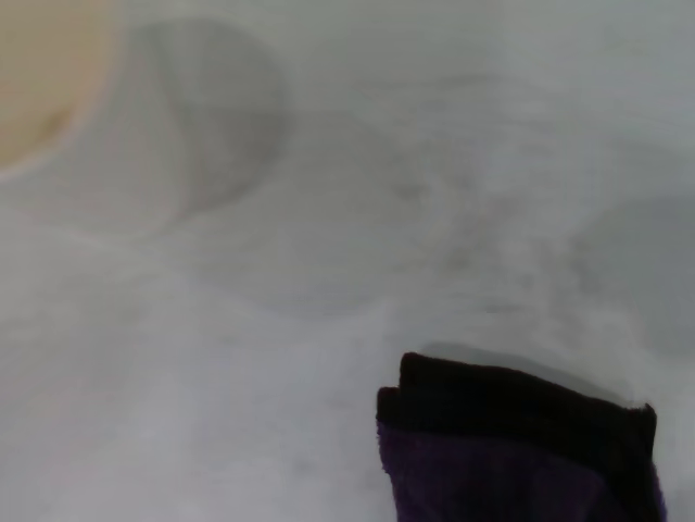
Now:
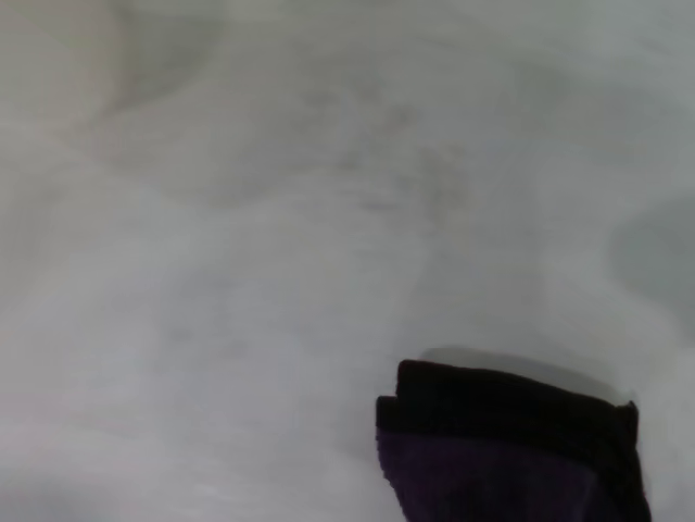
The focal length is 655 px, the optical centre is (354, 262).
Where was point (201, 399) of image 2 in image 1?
out of view
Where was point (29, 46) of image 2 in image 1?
[118, 146]
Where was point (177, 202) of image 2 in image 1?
[294, 312]
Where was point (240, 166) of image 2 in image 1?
[360, 269]
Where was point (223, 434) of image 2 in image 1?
out of view
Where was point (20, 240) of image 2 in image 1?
[121, 363]
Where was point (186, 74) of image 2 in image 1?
[293, 171]
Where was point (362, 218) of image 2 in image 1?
[500, 320]
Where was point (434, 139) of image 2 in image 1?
[573, 230]
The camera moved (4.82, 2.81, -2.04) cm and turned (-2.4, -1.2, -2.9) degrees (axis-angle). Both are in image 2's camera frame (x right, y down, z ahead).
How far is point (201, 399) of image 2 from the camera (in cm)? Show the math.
Match in image 1: out of view, so can't triangulate
Depth: about 22.7 cm
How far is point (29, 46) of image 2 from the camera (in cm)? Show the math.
Match in image 1: (118, 146)
Lens distortion: small
Corrected for the turn = (118, 146) rotated by (2.4, 1.2, 2.9) degrees = (138, 107)
Disparity in x = 138 - 29 = 109 px
Pixels from centre = 138 - 354 = -216 px
Depth = (focal length * move right - pixels from centre * move ahead) / disparity = (655 * 4.82 - (-216) * (-2.04)) / 109 = (3157.1 - 440.64) / 109 = 2716.46 / 109 = 24.9 cm
